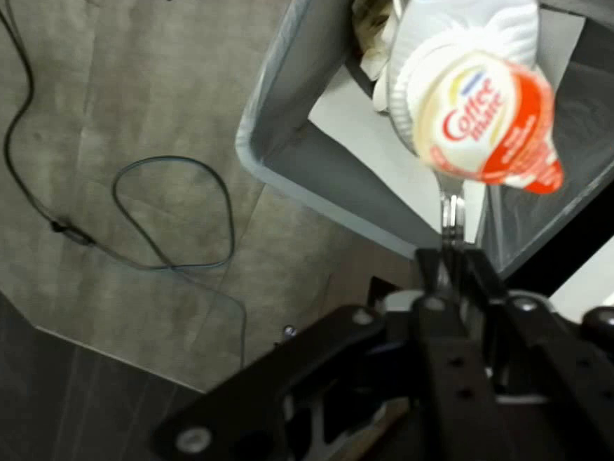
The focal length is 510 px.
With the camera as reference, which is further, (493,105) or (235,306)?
(235,306)

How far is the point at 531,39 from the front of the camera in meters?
0.140

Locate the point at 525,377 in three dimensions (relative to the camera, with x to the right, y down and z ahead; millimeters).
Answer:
(46, 31, 104)

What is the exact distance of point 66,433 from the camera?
2.215m

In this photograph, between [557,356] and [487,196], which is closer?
[557,356]

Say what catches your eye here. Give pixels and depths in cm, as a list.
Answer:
- spoon (452, 216): 16.1 cm
- bin (324, 208): 65.6 cm
- white cup (474, 118): 12.1 cm

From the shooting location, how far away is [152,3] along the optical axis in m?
1.108

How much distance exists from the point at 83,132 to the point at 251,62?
0.488 metres

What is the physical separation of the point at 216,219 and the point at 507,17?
1305 mm

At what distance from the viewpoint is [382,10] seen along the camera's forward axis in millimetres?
704

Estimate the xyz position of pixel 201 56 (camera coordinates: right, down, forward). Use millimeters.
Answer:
(-227, -378, 1151)

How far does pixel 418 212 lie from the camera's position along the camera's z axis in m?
0.687

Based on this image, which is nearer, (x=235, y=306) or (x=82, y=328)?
(x=235, y=306)

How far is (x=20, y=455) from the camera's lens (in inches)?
94.79

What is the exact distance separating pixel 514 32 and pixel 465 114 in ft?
0.126

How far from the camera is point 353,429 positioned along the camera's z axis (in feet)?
0.380

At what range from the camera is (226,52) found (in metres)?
1.135

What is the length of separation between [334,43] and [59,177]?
39.66 inches
